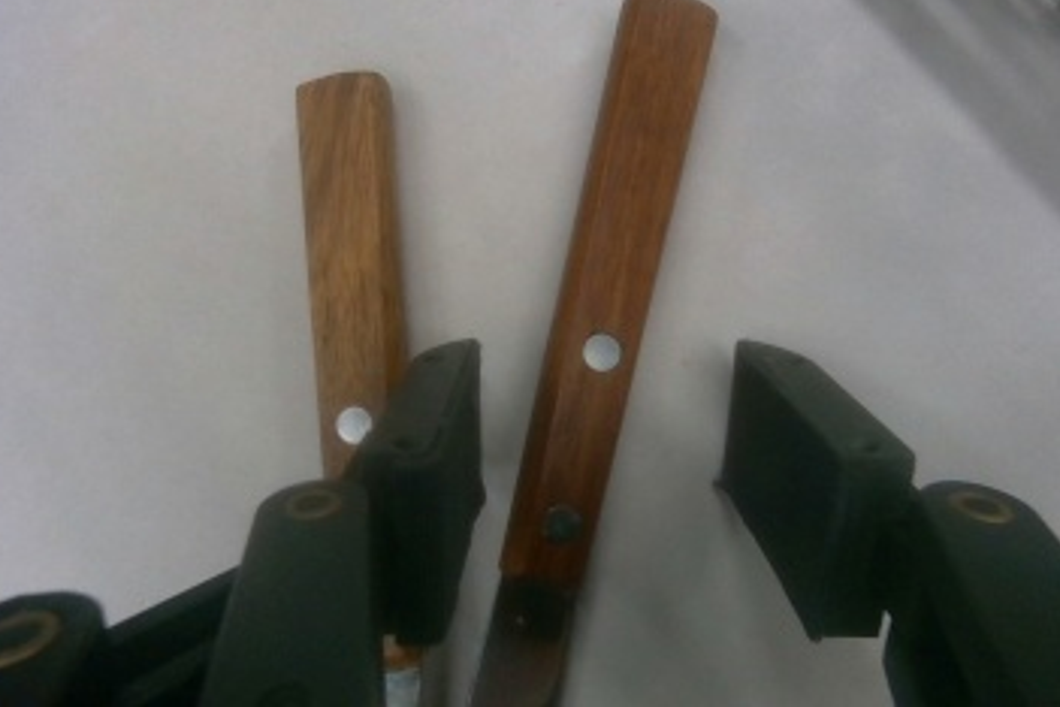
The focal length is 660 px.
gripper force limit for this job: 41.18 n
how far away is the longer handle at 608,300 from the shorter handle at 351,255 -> approx. 0.043 m
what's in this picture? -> two wooden-handled utensils with round rivets lie on a pale surface, with the dark fingers of a gripper reaching in from the bottom.
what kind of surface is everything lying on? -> it's a plain, light grey or off-white surface.
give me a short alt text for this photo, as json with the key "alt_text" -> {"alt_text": "open dark gripper above two wooden-handled utensils on a pale surface"}
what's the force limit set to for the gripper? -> 41.18 n
